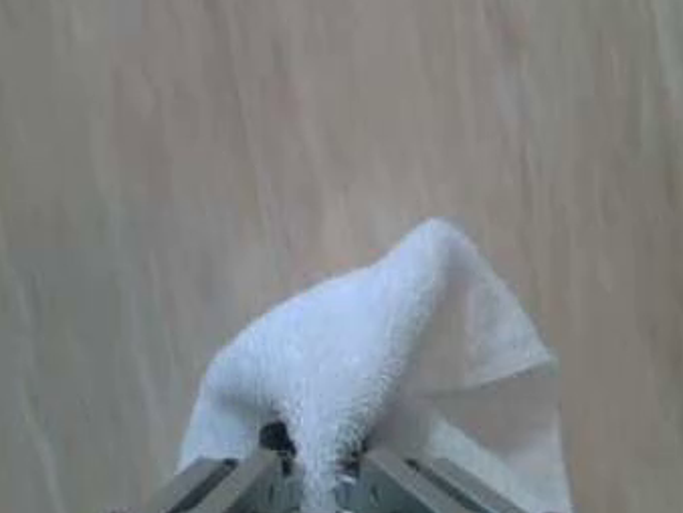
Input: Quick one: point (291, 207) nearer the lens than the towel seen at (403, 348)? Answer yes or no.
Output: No
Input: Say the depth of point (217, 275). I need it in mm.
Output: Around 266 mm.
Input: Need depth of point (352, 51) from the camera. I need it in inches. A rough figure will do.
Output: That's 10 in.
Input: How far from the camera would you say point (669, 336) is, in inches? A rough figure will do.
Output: Maybe 12 in.
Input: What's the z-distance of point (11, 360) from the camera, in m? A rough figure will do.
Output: Roughly 0.26 m.
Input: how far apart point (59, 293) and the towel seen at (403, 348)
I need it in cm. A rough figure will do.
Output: Roughly 14 cm.
